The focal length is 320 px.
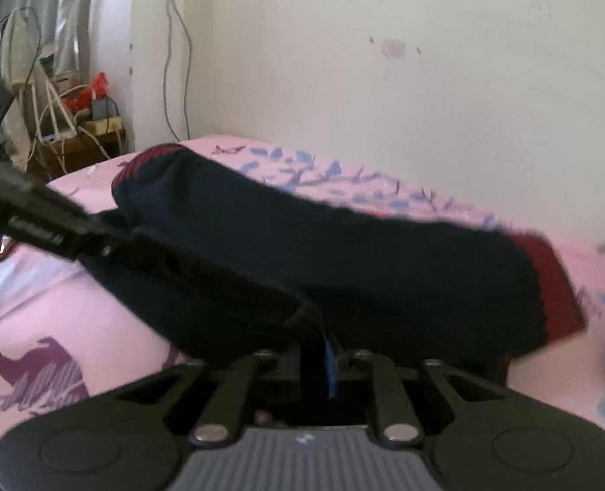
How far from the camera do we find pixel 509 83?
12.83 inches

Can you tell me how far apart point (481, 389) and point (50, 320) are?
0.958 feet

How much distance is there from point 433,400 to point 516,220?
428 mm

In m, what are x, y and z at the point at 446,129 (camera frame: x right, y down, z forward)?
(0.202, -0.164, 0.408)

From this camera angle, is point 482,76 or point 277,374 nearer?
point 277,374

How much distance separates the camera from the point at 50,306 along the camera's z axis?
220 mm

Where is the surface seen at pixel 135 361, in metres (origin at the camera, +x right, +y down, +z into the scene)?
(-0.112, 0.077, 0.188)

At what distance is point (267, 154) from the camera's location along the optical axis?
620 millimetres

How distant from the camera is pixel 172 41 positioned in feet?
2.128

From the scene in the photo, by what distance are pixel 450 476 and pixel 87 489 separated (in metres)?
0.059

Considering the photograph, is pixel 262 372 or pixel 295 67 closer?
pixel 262 372

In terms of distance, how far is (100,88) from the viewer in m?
0.681

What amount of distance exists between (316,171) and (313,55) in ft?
0.678

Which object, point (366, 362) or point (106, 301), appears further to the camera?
point (106, 301)

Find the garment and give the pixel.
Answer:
(341, 267)

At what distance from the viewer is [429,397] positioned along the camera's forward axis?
2.78 inches

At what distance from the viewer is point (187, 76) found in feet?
2.308

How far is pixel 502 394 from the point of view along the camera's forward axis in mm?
61
